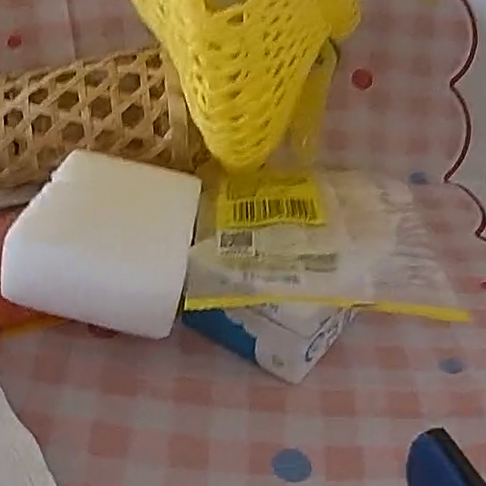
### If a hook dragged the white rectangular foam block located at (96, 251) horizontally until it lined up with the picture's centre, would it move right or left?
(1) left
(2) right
(2) right

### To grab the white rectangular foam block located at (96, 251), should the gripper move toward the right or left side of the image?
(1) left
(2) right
(1) left

